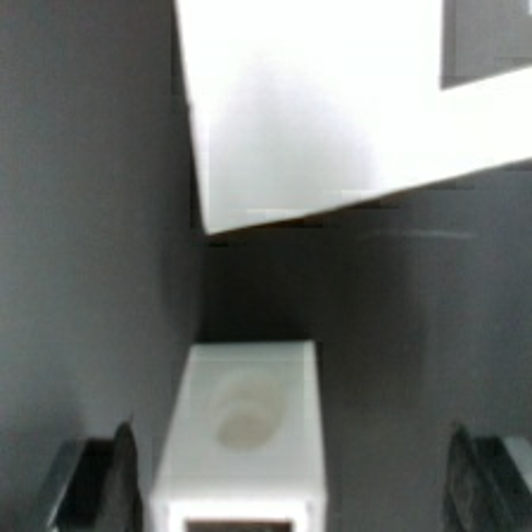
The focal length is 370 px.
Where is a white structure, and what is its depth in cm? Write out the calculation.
Position in the image: (245, 445)
Edges: (167, 437), (321, 437)
Apparent size = 321 - 167 = 154 px
Actual size ≈ 3.2 cm
Distance from the camera = focal length · actual size / apparent size = 370 · 3.2 / 154 = 7.7 cm
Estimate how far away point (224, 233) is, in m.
0.089
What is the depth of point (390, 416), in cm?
9.8
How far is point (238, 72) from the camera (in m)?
0.080
